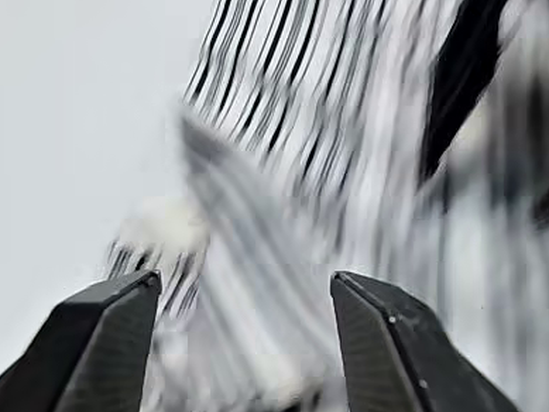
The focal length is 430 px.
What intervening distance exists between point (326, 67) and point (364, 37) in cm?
2.6

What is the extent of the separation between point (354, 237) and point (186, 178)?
0.090 metres

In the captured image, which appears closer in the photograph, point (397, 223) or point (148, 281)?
point (148, 281)

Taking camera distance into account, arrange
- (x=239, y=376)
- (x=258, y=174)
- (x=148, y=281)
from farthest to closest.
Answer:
(x=258, y=174) → (x=239, y=376) → (x=148, y=281)

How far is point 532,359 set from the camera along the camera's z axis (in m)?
0.128

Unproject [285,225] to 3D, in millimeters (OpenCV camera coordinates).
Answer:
(5, 8, 179)

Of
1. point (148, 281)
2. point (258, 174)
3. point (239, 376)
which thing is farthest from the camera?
point (258, 174)

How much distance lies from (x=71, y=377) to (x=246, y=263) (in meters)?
0.117

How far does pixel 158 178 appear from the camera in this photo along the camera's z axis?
0.218m

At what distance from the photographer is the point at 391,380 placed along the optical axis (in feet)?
0.205

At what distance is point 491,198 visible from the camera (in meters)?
0.165

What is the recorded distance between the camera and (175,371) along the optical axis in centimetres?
15.0

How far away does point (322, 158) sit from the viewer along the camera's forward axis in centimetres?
19.7

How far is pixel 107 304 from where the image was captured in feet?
0.234

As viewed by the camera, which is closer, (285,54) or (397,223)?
(397,223)

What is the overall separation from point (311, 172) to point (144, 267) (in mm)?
85

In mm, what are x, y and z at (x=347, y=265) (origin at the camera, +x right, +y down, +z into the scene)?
(28, 23, 162)

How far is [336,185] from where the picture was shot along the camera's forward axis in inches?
7.34

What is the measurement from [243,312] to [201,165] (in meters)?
0.086

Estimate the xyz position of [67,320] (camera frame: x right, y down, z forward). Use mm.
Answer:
(-34, 19, 66)

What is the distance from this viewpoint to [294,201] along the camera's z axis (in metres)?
0.186

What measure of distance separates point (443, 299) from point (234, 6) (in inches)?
8.90

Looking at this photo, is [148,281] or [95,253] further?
[95,253]
